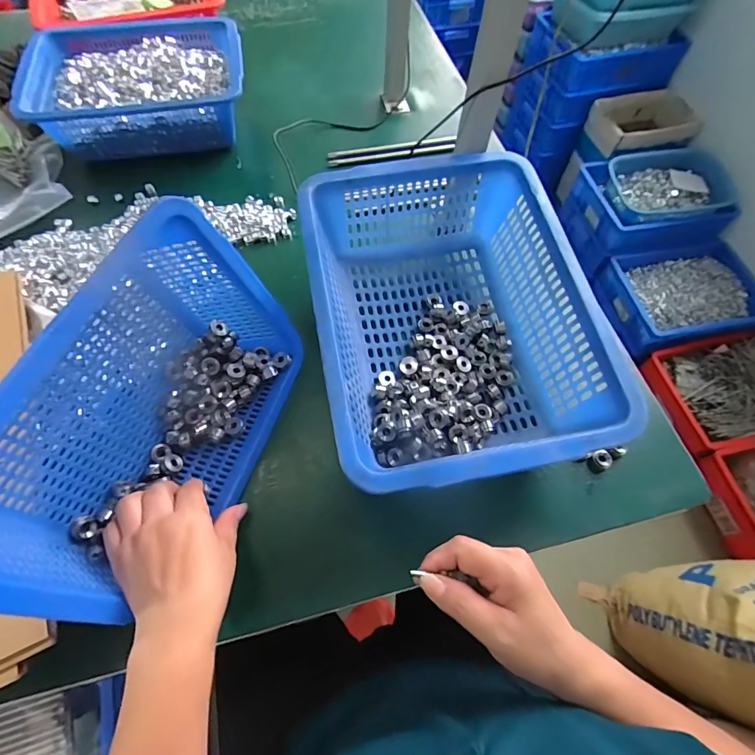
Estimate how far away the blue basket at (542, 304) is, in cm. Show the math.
Endpoints: (443, 156), (500, 476)
True size ≈ 36.1 cm
Size in the image = √((500 − 443)² + (476 − 156)²) = 325 px
Focal length ≈ 420 px
Depth = focal length × true size / size in the image = 420 × 36.1 / 325 = 46.7 cm
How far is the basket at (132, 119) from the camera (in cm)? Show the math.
Endpoints: (10, 103), (243, 83)
True size ≈ 37.8 cm
Size in the image = √((243 − 10)² + (103 − 83)²) = 234 px
Depth = focal length × true size / size in the image = 420 × 37.8 / 234 = 67.8 cm
